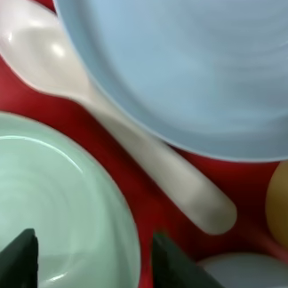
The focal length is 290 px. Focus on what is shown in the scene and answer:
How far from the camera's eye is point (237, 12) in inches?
5.71

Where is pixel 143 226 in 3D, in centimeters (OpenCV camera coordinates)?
(-0.1, 4.5, 16.1)

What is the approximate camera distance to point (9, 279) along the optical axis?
0.06m

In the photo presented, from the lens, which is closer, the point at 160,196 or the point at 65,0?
the point at 65,0

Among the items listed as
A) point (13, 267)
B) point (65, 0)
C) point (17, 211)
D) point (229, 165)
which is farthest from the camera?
point (229, 165)

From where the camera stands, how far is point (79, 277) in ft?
0.45

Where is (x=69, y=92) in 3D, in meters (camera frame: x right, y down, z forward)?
(-0.035, -0.024, 0.131)

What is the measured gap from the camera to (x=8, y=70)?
134 mm

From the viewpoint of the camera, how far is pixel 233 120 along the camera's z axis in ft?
0.50

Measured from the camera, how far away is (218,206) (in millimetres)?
157

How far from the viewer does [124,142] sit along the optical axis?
0.14 m

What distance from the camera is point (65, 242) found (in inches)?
5.56

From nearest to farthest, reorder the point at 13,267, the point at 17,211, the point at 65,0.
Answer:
the point at 13,267 → the point at 65,0 → the point at 17,211

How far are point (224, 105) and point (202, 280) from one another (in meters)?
0.10

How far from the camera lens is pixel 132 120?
0.13 meters

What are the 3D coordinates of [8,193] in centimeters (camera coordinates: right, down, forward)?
(-6.8, 2.5, 13.6)

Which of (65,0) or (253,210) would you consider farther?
(253,210)

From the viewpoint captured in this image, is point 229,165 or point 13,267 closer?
point 13,267

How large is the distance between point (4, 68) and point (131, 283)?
4.48 inches

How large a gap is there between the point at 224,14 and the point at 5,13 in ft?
0.33

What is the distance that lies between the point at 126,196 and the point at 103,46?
7.8cm

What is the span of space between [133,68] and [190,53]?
0.094 ft

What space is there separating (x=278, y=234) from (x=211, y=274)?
0.146 feet
